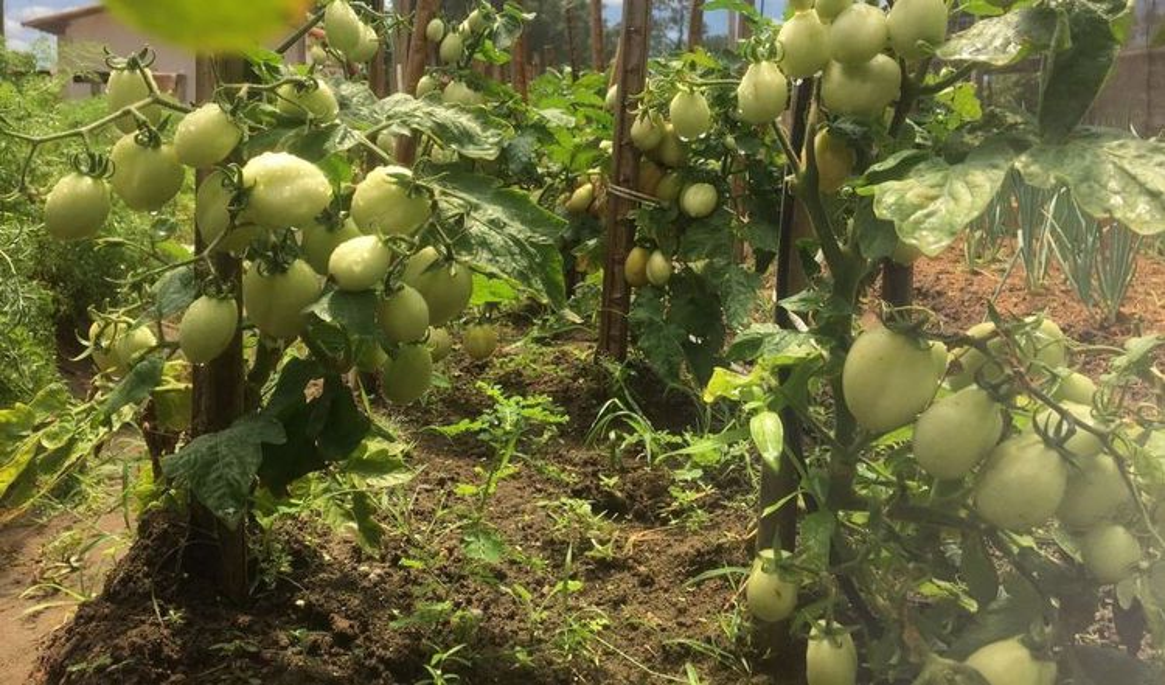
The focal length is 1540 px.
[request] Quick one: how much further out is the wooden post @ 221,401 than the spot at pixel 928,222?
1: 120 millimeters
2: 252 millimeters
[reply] 2
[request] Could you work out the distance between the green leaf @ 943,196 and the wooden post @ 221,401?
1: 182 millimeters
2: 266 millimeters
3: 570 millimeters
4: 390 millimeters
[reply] 3
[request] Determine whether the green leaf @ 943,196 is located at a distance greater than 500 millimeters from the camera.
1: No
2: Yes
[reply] 2
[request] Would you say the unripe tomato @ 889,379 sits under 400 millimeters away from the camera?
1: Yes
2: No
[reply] 2
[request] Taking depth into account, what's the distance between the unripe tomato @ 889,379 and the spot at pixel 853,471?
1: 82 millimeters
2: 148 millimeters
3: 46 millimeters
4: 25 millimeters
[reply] 2
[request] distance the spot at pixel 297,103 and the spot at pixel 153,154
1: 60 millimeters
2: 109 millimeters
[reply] 2
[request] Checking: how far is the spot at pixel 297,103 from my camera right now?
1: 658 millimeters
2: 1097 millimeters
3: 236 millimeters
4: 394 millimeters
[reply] 2
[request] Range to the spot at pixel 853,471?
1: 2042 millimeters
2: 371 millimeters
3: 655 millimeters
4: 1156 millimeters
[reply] 4
